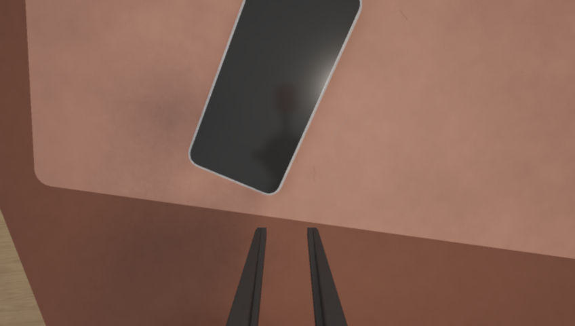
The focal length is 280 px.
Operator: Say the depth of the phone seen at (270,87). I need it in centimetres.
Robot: Somewhere near 19.6 centimetres.
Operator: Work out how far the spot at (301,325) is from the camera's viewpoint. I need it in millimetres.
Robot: Its depth is about 251 millimetres.
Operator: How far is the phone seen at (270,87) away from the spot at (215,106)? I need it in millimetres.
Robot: It comes to 42 millimetres.
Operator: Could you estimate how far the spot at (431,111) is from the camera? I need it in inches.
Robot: Roughly 8.2 inches.
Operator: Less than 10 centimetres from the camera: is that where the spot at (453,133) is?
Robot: Nope.
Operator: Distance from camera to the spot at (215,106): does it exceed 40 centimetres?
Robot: Nope.
